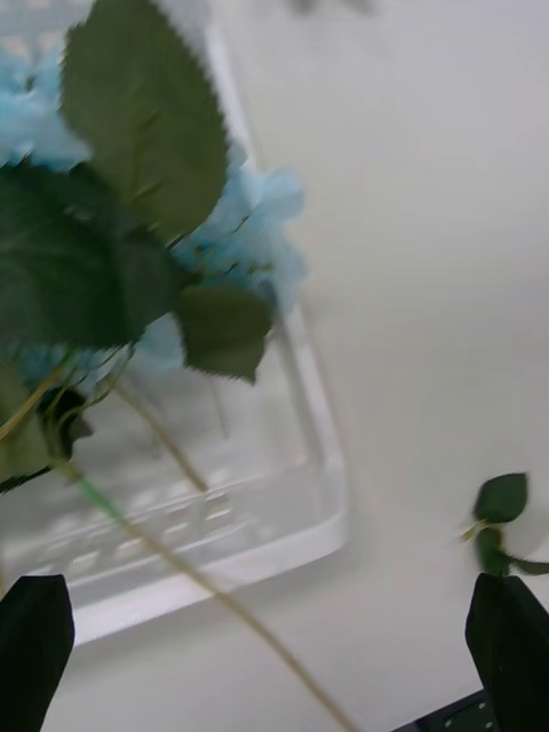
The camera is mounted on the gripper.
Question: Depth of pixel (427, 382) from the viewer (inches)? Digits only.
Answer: 14.1

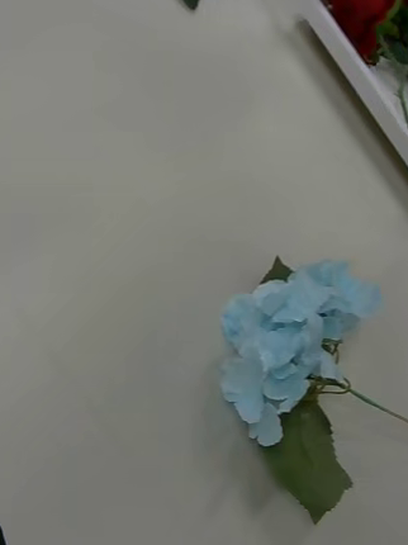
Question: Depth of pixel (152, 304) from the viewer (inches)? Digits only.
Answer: 15.0

